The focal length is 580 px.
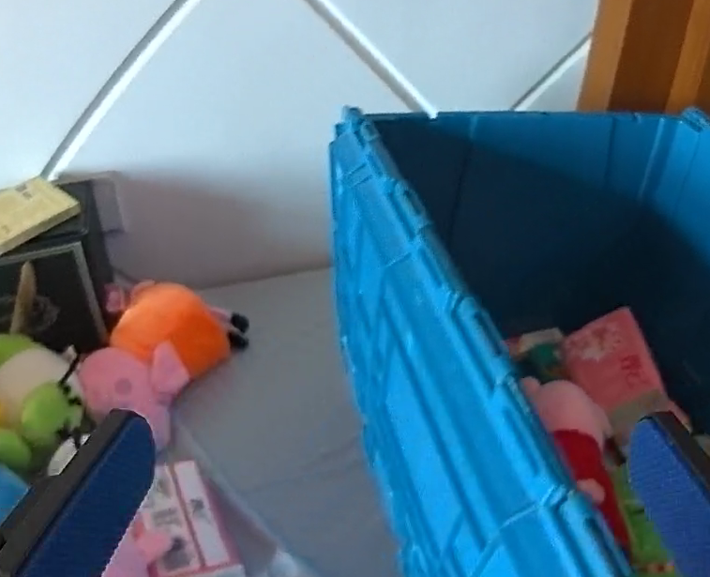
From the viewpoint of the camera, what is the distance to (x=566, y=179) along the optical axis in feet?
1.876

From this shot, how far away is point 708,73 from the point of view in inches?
24.89

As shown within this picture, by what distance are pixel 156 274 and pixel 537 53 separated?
1.971ft

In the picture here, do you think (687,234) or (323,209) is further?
(323,209)

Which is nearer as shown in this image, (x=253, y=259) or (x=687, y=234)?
(x=687, y=234)

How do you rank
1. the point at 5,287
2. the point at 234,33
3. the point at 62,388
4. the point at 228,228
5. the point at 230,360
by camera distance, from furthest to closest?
the point at 228,228, the point at 230,360, the point at 234,33, the point at 5,287, the point at 62,388

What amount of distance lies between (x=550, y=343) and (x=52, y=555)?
637mm

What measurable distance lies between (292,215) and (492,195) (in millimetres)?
297

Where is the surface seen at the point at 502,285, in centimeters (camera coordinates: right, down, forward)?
(16.5, -0.2, 63.5)

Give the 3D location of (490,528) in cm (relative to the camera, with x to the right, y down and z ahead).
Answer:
(5.6, 10.3, 22.7)

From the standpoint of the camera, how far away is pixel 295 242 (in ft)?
2.584

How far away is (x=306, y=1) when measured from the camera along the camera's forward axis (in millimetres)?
587

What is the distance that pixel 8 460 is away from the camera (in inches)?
16.48

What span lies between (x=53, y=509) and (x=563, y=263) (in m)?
0.631

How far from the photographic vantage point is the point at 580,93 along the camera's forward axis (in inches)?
28.09

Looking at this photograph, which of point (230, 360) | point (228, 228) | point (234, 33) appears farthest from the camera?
point (228, 228)

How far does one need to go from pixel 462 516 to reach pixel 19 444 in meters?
0.396

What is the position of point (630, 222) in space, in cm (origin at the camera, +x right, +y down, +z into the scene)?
(32.4, -7.4, 62.4)

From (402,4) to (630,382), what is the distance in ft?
1.611

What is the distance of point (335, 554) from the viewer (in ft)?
1.590

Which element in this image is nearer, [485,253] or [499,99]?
[485,253]

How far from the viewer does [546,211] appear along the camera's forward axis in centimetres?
58.8

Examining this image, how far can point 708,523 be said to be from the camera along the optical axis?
7.6 cm
